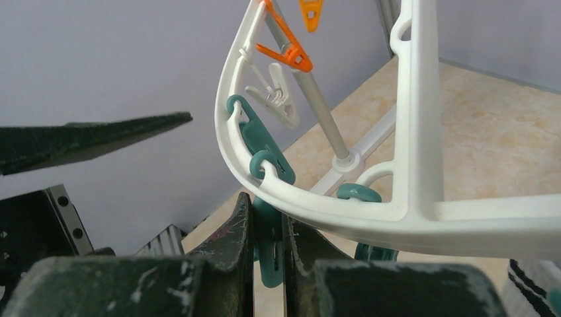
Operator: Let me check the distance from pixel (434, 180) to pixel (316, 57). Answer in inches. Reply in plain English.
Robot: Close to 24.2 inches.
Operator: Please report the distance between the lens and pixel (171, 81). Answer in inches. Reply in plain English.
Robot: Pixel (171, 81) sits about 21.0 inches away.
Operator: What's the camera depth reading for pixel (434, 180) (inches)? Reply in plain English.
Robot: About 3.4 inches.
